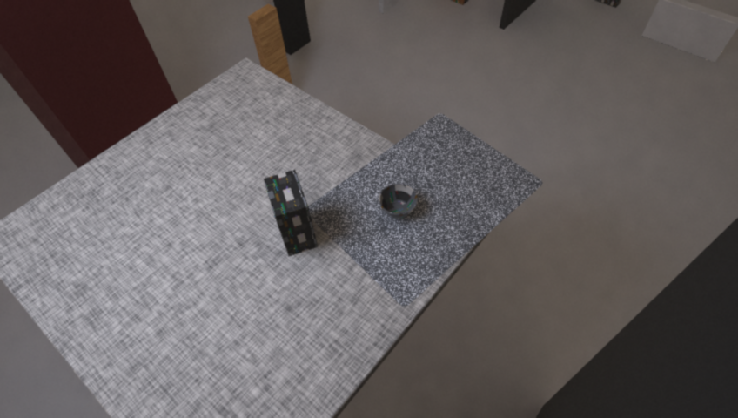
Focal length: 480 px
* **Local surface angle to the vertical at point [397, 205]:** 89 degrees
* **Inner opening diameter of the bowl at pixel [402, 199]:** 77 mm
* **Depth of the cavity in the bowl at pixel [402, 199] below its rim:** 38 mm
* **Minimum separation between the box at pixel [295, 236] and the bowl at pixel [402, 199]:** 149 mm
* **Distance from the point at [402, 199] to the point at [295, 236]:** 258 mm
